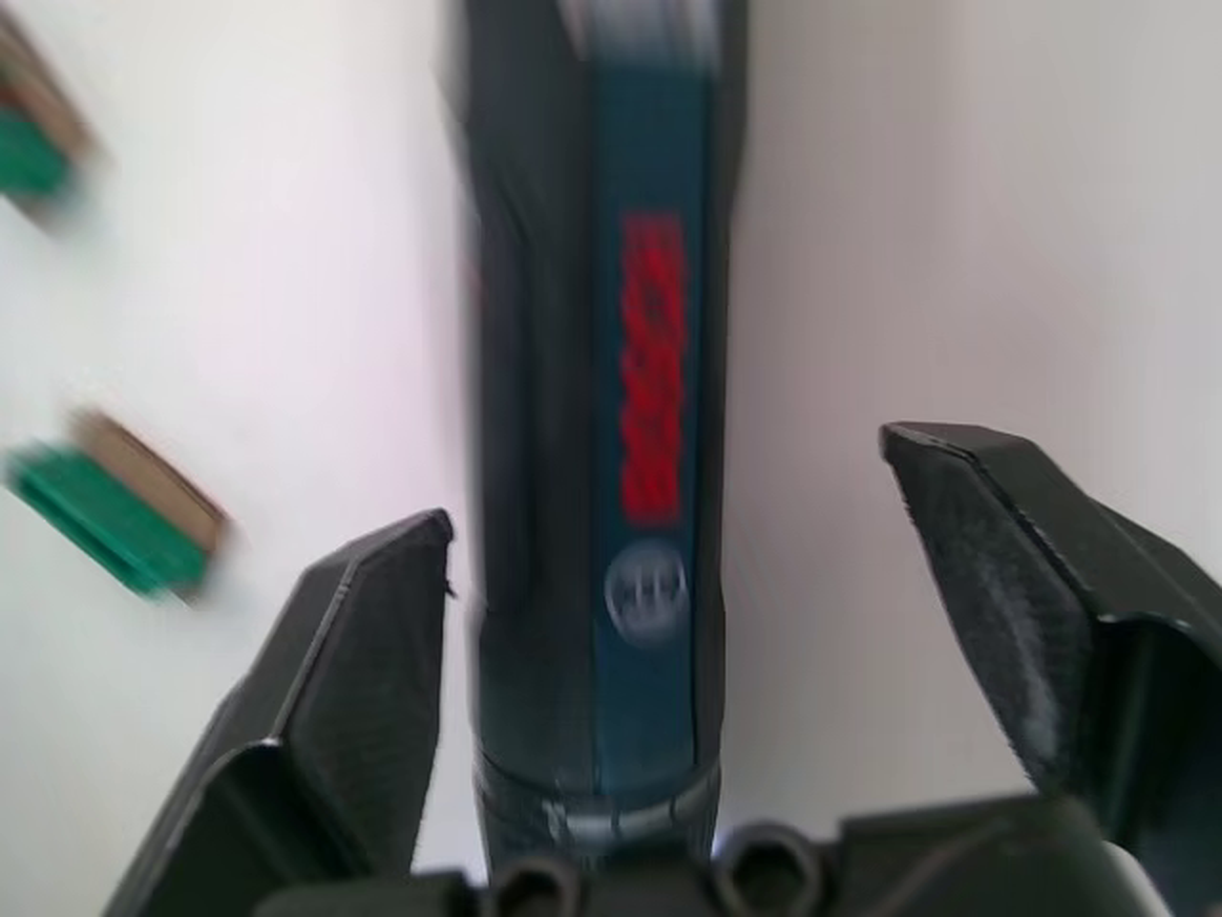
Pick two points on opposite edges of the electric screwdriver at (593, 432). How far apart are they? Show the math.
Real span ≈ 3.1 cm
Endpoints: (476, 432), (722, 432)
Span in the image = 722 − 476 = 246 px
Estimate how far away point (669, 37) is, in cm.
7.9
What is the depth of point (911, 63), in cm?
9.7
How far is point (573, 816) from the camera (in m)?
0.100
